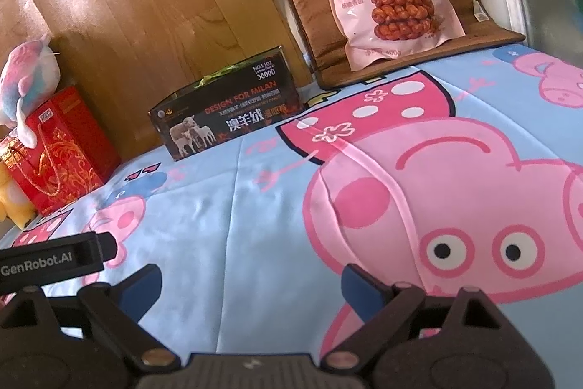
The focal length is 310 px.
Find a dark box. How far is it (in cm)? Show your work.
Pixel: (252, 94)
Endpoints: (212, 75), (236, 136)
Size in pixels = √((236 − 212)² + (136 − 75)²) = 66 px
Real size ≈ 8.7 cm
Distance from the camera = focal length × real size / size in pixels = 310 × 8.7 / 66 = 40.9 cm
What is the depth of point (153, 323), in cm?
19.6
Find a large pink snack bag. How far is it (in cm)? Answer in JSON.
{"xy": [391, 9], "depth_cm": 35.0}
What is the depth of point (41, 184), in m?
0.528
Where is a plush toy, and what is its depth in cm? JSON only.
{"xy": [31, 74], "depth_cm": 41.5}
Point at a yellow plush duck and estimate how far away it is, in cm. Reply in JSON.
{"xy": [11, 202], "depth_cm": 54.7}
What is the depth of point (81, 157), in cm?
50.6
